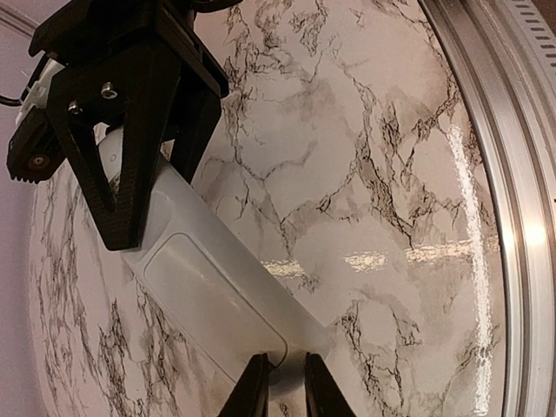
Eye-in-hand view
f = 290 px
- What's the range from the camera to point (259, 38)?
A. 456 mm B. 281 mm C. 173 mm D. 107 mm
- B. 281 mm
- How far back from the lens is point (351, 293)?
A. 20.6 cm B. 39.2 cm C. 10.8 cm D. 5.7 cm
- A. 20.6 cm
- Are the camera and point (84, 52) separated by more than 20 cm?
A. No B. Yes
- A. No
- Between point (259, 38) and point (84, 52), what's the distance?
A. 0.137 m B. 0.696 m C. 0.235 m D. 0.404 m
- C. 0.235 m
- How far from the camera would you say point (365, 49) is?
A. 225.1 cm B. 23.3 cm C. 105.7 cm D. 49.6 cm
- B. 23.3 cm
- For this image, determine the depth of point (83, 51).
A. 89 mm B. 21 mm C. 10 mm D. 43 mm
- A. 89 mm
